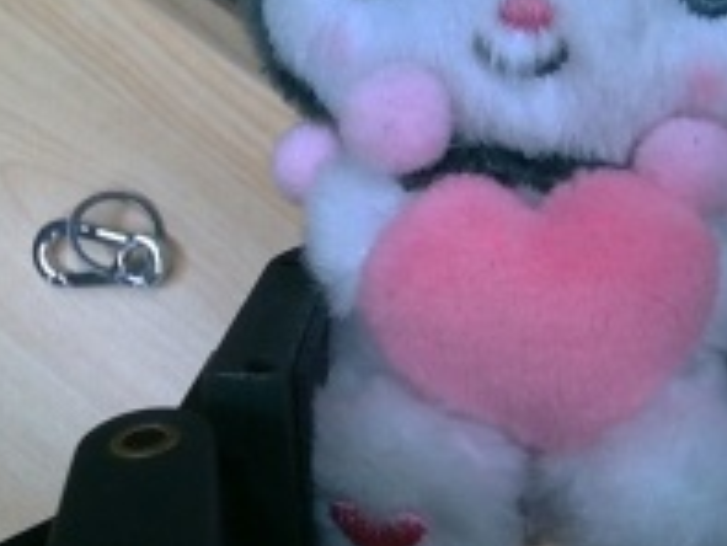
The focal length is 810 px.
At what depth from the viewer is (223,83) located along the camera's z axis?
288mm

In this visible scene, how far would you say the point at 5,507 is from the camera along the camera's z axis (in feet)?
0.945

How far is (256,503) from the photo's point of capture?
0.078m

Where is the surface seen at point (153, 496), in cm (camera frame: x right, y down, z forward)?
(-1.6, 1.8, 6.5)

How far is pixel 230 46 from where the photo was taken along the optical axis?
0.289m

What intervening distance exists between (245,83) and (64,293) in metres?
0.097

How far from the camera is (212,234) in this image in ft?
0.933

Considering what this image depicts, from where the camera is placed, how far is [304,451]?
0.263 feet

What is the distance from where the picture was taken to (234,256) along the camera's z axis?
0.282 m

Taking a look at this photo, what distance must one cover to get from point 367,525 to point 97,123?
0.807 feet

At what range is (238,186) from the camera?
28.4 centimetres

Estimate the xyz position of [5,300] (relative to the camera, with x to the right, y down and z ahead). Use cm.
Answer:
(-12.4, 1.0, 29.5)

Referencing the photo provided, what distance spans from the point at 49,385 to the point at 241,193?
0.307ft

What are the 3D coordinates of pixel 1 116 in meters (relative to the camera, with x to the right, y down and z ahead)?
(-0.128, -0.056, 0.301)

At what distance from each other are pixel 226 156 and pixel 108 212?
4.6cm

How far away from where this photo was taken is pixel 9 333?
29.3 centimetres
